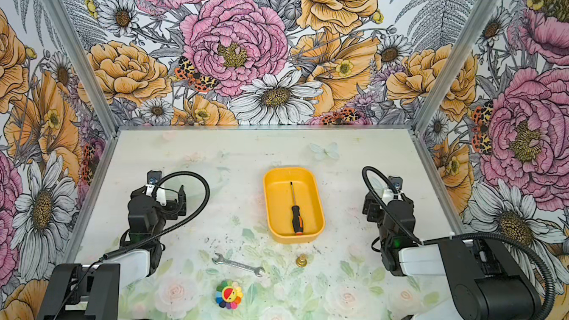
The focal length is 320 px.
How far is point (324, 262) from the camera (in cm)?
91.0
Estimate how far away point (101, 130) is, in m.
1.216
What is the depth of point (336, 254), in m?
0.929
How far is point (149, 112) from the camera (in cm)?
122.5
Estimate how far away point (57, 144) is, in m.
0.932
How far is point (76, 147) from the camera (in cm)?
103.3
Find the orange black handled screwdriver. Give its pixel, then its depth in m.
(298, 224), 0.945 m
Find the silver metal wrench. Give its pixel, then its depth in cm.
(220, 260), 90.4 cm
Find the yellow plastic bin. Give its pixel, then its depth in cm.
(307, 191), 105.6 cm
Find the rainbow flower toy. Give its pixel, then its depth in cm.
(228, 292), 83.4 cm
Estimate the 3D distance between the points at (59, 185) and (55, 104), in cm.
23.4
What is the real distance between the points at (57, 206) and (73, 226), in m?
0.118
